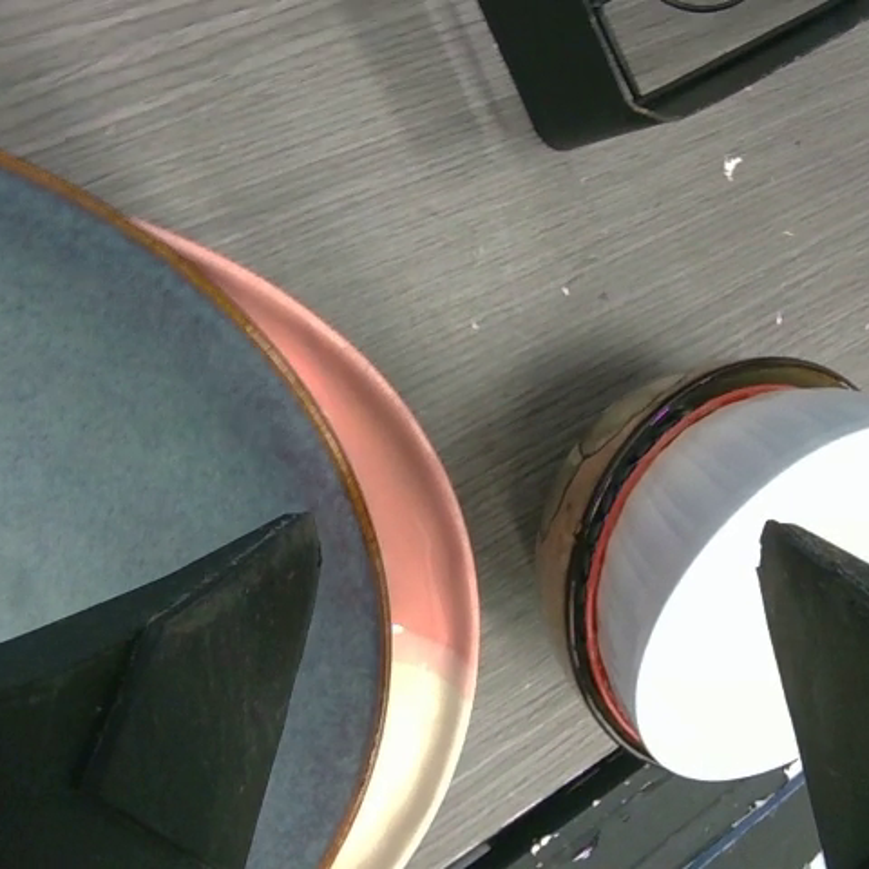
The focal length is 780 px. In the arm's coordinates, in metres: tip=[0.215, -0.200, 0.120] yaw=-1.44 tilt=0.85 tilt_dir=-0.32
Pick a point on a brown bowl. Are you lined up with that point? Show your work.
Brown bowl: pixel (601, 475)
Spot straight below the gripper: (448, 488)
Error right in the picture ≈ 0.041 m
Error up in the picture ≈ 0.001 m
Picture right, in the arm's axes = (cos(yaw), sin(yaw)) = (cos(-1.44), sin(-1.44)) = (0.130, -0.991)
Picture up, in the arm's axes = (-sin(yaw), cos(yaw)) = (0.991, 0.130)
Move = error right * picture right + error up * picture up = 0.041 * (0.130, -0.991) + 0.001 * (0.991, 0.130) = (0.006, -0.041) m
Goal = tip + move = (0.215, -0.200) + (0.006, -0.041) = (0.221, -0.241) m
Length of the move = sqrt(0.006^2 + (-0.041)^2) = 0.041 m
Lined up (within 0.02 m)? 0.041 >= 0.02, so no
